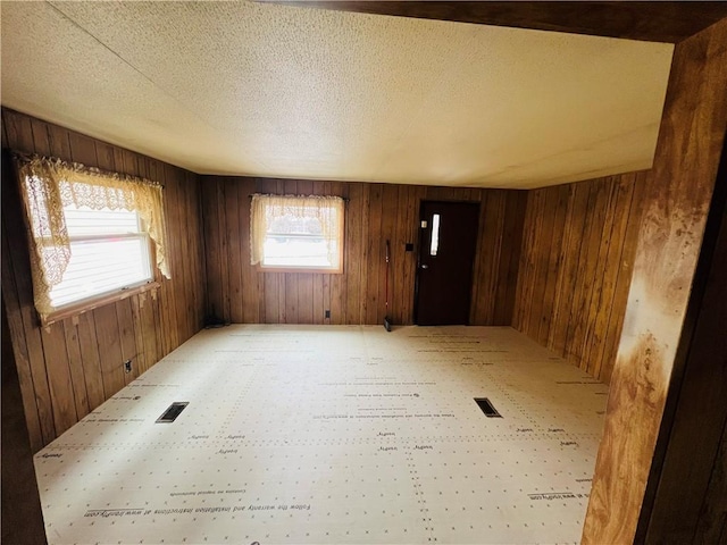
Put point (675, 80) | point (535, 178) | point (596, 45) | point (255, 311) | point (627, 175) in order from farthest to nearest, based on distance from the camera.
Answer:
1. point (255, 311)
2. point (535, 178)
3. point (627, 175)
4. point (596, 45)
5. point (675, 80)

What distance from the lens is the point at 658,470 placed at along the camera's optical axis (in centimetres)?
71

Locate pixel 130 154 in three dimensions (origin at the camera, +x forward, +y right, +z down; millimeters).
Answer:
(2562, -2052, -1033)

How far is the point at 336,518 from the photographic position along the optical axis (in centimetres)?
149

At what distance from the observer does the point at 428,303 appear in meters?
4.37

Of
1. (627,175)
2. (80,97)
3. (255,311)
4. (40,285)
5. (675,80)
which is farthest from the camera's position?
(255,311)

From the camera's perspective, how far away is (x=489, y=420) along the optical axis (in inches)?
89.7

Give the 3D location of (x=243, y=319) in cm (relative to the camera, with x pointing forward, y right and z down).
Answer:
(421, -173, 68)

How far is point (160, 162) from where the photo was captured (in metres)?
3.01

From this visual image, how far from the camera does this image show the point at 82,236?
6.97 feet

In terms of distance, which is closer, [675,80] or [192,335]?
[675,80]

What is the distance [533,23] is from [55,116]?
2466 millimetres

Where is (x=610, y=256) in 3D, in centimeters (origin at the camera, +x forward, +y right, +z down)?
(285, 242, -16)

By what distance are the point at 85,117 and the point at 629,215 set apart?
4.17 meters

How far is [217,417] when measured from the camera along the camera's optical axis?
222cm

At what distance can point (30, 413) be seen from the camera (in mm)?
1795

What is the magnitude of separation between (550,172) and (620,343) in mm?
2560

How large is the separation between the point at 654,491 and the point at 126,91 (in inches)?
91.4

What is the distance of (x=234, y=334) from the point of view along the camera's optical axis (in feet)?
12.6

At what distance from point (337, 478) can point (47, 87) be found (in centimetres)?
245

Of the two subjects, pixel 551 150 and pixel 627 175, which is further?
pixel 627 175

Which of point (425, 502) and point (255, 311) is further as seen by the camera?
point (255, 311)

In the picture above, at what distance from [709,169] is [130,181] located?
3.34 m
